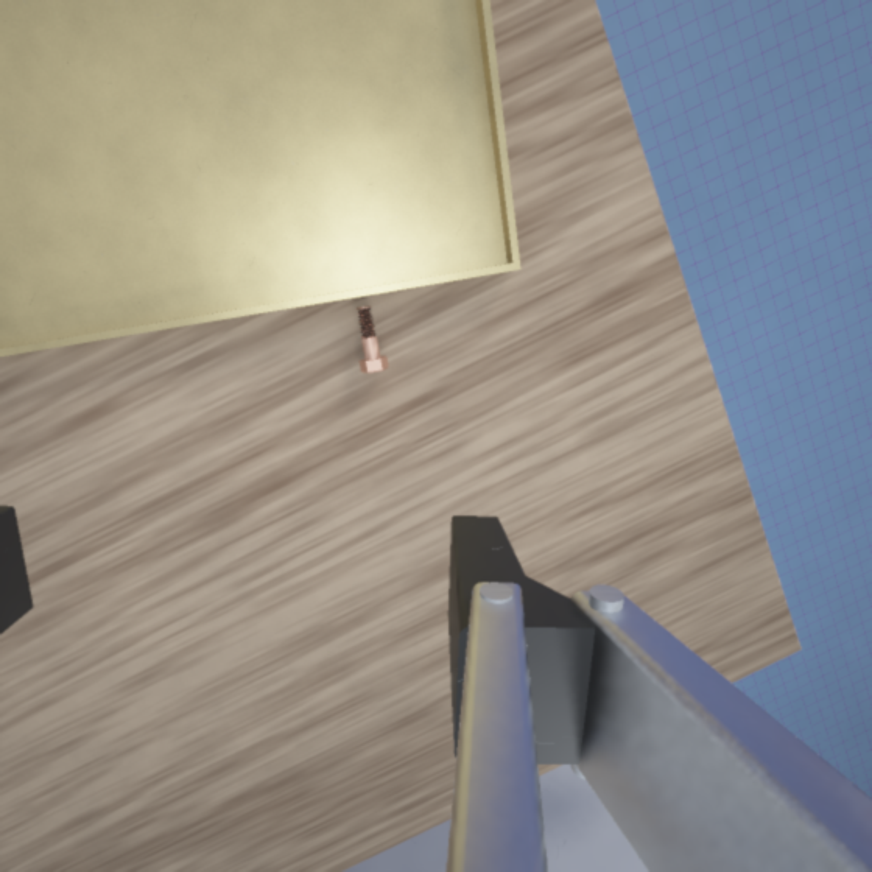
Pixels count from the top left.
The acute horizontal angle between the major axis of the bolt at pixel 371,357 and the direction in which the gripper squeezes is 80°.
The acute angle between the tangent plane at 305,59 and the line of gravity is 90°.
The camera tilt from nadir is 16°.
